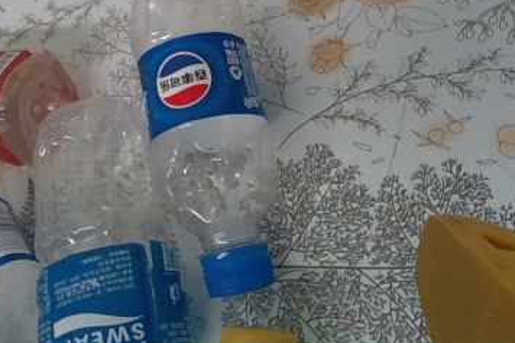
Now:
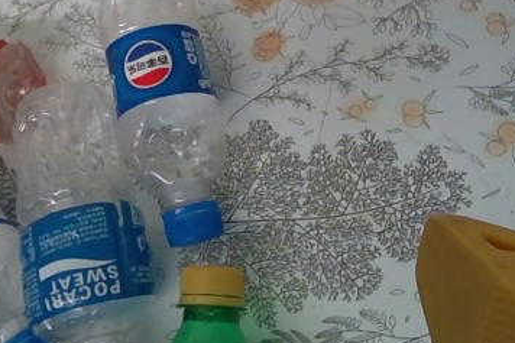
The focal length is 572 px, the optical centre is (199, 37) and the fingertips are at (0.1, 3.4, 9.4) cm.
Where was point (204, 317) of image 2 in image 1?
out of view
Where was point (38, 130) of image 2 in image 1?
[59, 156]
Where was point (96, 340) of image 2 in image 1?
out of view
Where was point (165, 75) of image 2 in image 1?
[203, 93]
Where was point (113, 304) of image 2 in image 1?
out of view
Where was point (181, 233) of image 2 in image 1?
[222, 284]
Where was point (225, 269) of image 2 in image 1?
[272, 333]
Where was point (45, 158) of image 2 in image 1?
[66, 188]
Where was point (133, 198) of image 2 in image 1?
[168, 236]
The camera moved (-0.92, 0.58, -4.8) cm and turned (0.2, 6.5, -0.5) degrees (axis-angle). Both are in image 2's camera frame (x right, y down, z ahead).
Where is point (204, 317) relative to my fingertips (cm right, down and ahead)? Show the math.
In image 1: out of view, so can't triangulate
Depth by eye ~ 25.2 cm
Right of the camera = (x - centre x) * depth / focal length = (204 - 199) * 25.2 / 572 = 0.2 cm
Down from the camera = (y - centre y) * depth / focal length = (317 - 37) * 25.2 / 572 = 12.3 cm
From the fingertips = (right, down, depth) - fingertips = (0.2, 12.3, 25.2) - (0.1, 3.4, 9.4) = (0.1, 8.9, 15.8) cm
Between the fingers? no
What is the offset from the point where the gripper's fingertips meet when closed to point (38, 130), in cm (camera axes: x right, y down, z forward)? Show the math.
In image 1: (59, 156)
Lens distortion: small
With the camera's turn undone = (59, 156) rotated by (-0.2, -6.5, 0.5) degrees = (-13, 161)
Disparity in x = -13 - 38 = -51 px
Pixels from centre = -13 - 199 = -212 px
Depth = (focal length * move right - pixels from centre * move ahead) / disparity = (572 * (-0.92) - (-212) * (-4.8)) / (-51) = (-526.24 - 1017.6) / (-51) = -1543.84 / (-51) = 30.3 cm
Right of the camera = (x - centre x) * depth / focal length = (38 - 199) * 30.3 / 572 = -8.5 cm
Down from the camera = (y - centre y) * depth / focal length = (130 - 37) * 30.3 / 572 = 4.9 cm
From the fingertips = (right, down, depth) - fingertips = (-8.5, 4.9, 30.3) - (0.1, 3.4, 9.4) = (-8.6, 1.5, 20.9) cm
Between the fingers? no
